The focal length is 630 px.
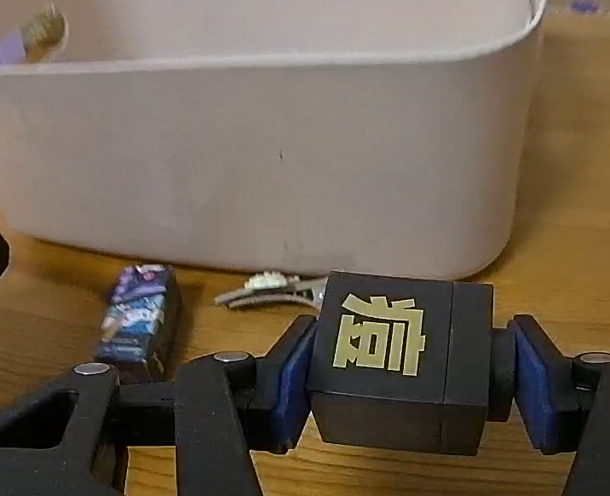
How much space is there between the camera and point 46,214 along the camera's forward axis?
28.1 cm

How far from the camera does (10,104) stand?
0.229m

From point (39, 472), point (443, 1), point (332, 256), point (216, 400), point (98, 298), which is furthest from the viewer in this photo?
point (443, 1)

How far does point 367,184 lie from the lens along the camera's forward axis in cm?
21.5

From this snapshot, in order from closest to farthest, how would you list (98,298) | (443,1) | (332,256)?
(332,256) → (98,298) → (443,1)

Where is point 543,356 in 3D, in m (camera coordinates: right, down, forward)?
(0.041, 0.020, 0.105)

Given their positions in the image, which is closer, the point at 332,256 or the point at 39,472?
the point at 39,472

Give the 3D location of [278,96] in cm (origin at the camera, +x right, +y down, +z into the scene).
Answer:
(-0.9, -4.6, 19.3)

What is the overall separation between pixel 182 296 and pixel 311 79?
0.438 ft

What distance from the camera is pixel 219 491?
2.64 inches

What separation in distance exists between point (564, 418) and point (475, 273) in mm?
176

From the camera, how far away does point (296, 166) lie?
215 millimetres

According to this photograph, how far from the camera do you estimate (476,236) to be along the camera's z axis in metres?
0.233

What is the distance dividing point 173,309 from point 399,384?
165 millimetres

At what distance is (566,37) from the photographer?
0.398 m

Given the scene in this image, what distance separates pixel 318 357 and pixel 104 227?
0.179 meters

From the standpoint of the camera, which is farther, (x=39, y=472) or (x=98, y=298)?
(x=98, y=298)

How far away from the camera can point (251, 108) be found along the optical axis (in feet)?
0.654

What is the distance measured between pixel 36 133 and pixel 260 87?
0.105 metres

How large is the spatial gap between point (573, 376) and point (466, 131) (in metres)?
0.113

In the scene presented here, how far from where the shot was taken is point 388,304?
12.9cm

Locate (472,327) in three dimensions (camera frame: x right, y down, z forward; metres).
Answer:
(0.033, 0.016, 0.123)
